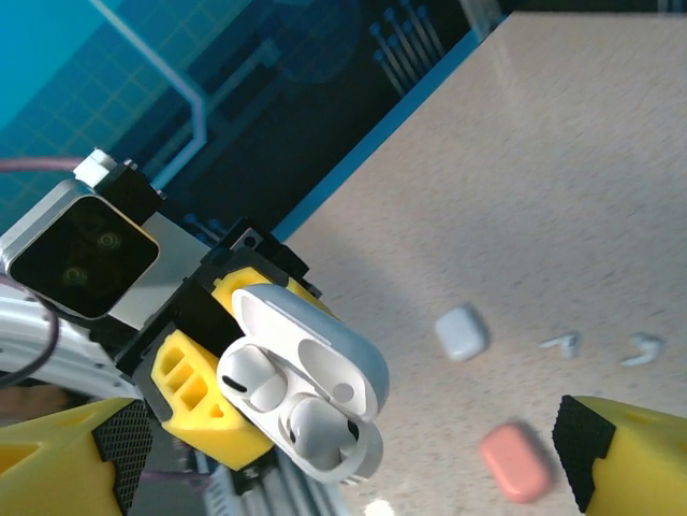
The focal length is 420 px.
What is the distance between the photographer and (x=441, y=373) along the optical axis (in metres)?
0.453

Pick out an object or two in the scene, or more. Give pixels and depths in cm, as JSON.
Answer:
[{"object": "open case", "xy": [322, 371], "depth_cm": 11.7}]

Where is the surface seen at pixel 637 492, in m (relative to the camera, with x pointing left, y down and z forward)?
(-0.048, 0.038, 0.069)

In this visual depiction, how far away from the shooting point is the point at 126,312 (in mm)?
198

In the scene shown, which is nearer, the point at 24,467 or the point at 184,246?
the point at 24,467

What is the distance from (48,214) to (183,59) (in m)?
0.579

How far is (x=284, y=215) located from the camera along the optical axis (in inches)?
32.82

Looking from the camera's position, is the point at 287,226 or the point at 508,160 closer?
the point at 508,160

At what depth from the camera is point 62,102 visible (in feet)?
1.940

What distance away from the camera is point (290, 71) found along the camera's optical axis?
71.1 cm

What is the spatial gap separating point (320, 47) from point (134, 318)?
0.649 metres

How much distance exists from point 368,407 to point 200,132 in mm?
679

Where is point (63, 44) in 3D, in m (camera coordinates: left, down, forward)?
(0.381, -0.294, 0.563)

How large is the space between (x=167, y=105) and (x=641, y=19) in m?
0.690

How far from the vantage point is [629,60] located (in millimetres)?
538

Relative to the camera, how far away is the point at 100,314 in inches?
6.38

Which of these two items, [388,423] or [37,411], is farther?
[37,411]

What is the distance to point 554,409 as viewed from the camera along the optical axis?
1.222ft
